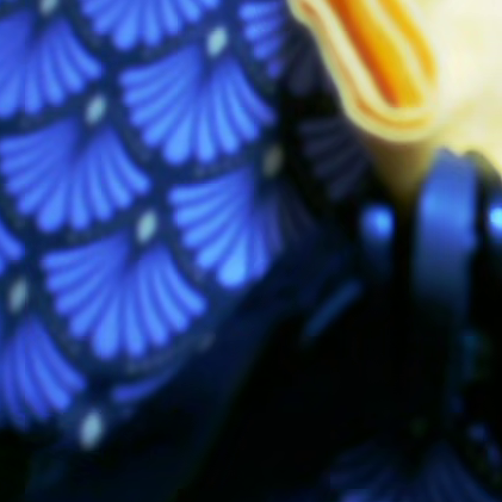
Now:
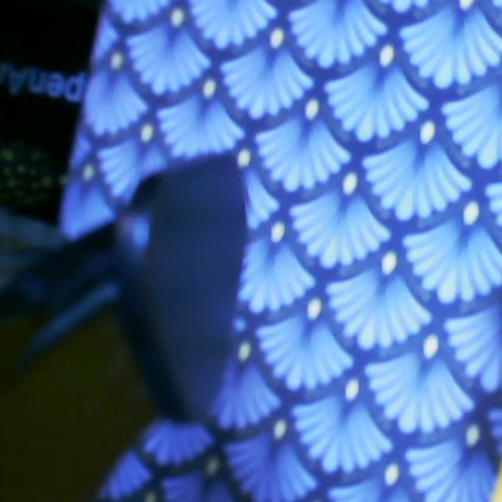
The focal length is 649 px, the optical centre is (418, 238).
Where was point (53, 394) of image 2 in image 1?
on the gripper
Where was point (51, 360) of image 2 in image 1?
on the gripper
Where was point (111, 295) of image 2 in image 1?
on the gripper
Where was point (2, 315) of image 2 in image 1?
on the gripper
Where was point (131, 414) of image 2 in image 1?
on the gripper
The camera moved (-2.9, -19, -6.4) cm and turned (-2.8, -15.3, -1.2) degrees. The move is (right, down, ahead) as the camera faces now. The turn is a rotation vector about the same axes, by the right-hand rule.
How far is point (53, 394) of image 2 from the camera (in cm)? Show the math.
Match in image 1: it moves with the camera, so can't triangulate
Estimated depth ≈ 7.3 cm
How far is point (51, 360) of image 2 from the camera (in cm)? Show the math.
Match in image 1: it moves with the camera, so can't triangulate
Estimated depth ≈ 7.2 cm
